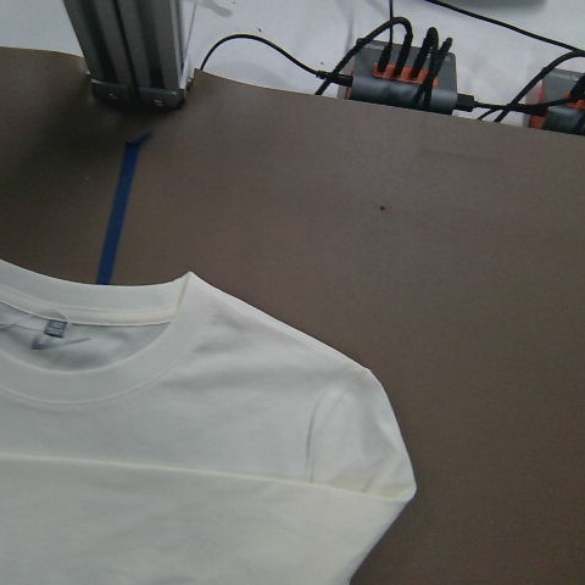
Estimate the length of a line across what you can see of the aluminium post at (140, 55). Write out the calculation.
Actual span ≈ 6.6 cm
Edge pixels: (83, 55), (187, 55)
Apparent span = 187 − 83 = 104 px
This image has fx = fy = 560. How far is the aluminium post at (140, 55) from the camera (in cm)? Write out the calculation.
Depth = focal length × actual span / apparent span = 560 × 6.6 / 104 = 35.5 cm
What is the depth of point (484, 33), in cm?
52.3
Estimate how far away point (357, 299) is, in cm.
39.3
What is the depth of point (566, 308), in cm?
39.4
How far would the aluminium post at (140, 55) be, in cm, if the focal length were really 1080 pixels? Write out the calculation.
Depth = focal length × actual span / apparent span = 1080 × 6.6 / 104 = 68.5 cm
